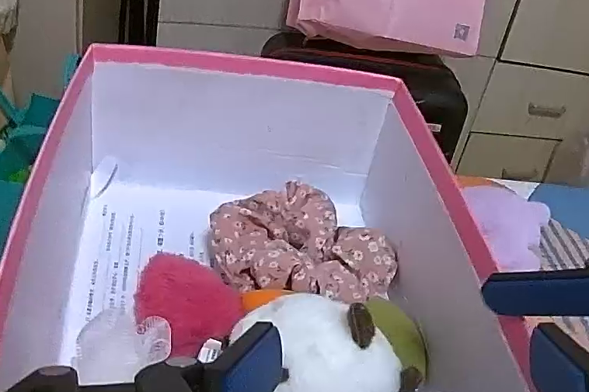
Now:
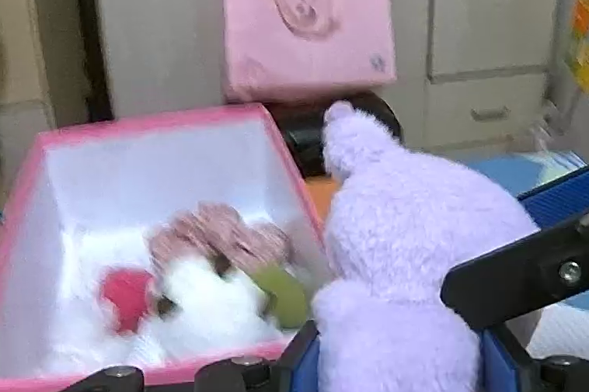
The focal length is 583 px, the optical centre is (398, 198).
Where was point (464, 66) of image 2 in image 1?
[539, 58]
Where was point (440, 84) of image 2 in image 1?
[506, 67]
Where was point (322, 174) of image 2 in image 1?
hidden
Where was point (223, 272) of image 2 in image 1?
[364, 340]
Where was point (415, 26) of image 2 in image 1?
[501, 2]
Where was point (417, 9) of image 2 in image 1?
out of view
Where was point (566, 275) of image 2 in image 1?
moved
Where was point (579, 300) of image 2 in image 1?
out of view
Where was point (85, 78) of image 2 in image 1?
out of view
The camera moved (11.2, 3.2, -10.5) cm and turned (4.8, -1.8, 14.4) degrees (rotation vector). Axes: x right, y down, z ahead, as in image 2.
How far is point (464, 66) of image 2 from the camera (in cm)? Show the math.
Match in image 1: (539, 58)
Lens distortion: too large to triangulate
Estimated depth ≈ 134.6 cm
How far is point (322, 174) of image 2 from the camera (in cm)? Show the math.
Match in image 1: hidden, so can't triangulate
Estimated depth ≈ 106.0 cm
